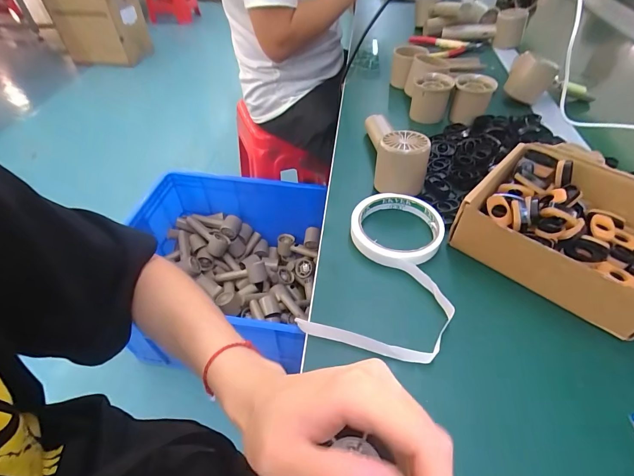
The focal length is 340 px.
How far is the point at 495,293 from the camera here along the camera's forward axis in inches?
12.23

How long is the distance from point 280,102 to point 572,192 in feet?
2.330

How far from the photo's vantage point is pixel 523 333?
28.3cm

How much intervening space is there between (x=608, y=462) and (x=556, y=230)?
18.6cm

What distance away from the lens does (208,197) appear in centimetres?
107.5

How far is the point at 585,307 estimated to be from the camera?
0.909ft

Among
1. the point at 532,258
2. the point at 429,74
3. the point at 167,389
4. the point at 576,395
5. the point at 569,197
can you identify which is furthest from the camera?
the point at 167,389

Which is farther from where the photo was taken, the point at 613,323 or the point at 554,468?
the point at 613,323

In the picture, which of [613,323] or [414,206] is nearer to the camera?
[613,323]

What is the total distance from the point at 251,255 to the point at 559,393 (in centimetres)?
94.2

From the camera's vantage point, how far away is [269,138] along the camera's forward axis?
0.982 meters

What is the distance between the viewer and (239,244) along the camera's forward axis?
108.7cm

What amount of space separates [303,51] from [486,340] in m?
0.799

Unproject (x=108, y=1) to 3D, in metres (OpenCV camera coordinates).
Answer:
(-1.112, -1.255, 1.863)

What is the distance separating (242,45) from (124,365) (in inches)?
35.21

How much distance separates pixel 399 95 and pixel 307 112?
14.35 inches

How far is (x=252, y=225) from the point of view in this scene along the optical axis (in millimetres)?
1114

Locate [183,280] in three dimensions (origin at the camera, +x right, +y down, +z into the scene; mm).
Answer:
(-127, 41, 322)

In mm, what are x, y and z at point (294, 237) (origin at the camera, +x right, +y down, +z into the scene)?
(-76, 0, 1114)

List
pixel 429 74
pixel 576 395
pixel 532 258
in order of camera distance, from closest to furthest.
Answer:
pixel 576 395 → pixel 532 258 → pixel 429 74

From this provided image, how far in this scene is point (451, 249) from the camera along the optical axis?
1.135ft

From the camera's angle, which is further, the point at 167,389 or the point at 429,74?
the point at 167,389

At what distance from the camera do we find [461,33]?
72.2 cm
